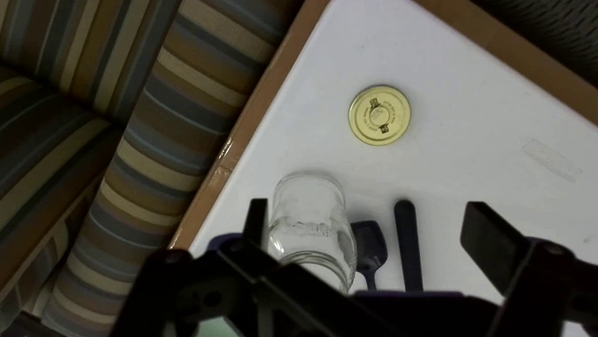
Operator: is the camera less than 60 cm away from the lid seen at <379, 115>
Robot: Yes.
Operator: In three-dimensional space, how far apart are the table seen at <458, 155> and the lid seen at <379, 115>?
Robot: About 10.4 cm.
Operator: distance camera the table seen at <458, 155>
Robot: About 41.0 cm.
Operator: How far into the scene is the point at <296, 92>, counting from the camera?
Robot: About 39.9 cm.
